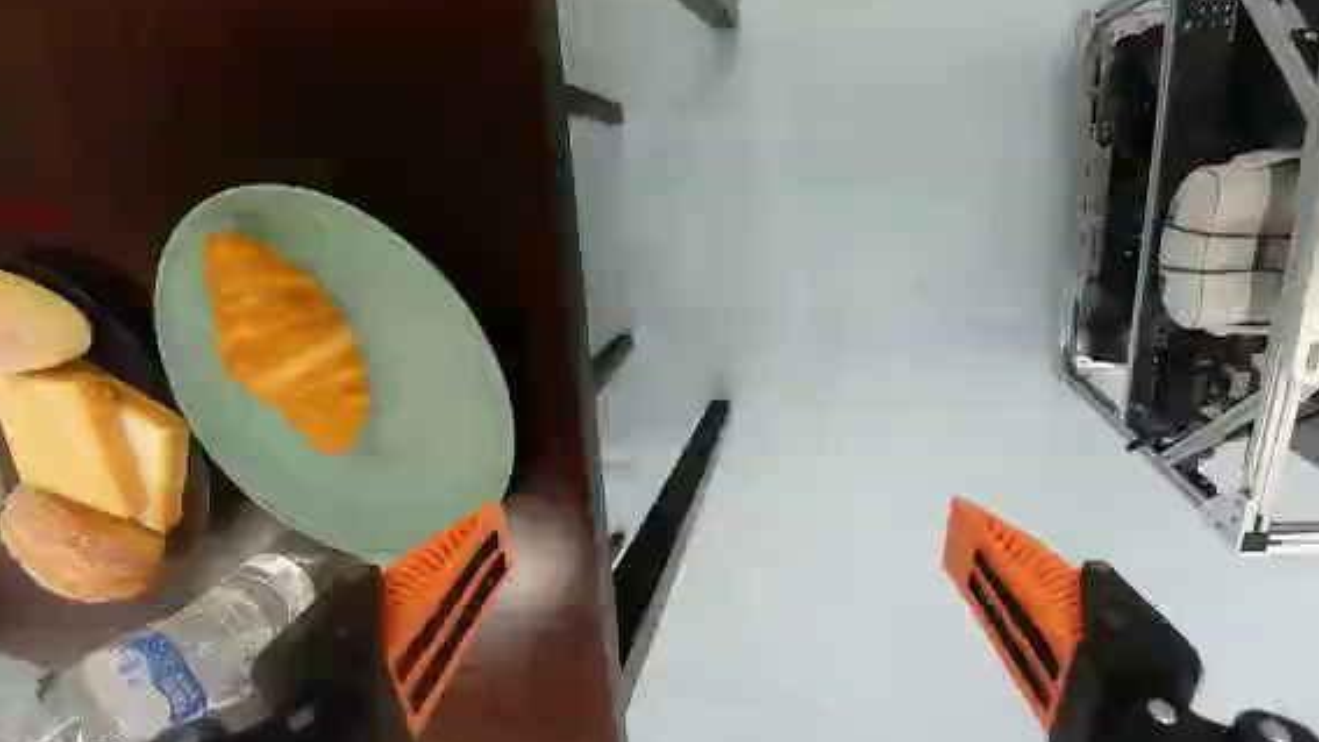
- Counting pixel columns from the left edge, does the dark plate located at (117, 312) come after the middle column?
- No
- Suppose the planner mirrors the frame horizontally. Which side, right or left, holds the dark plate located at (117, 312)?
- Right
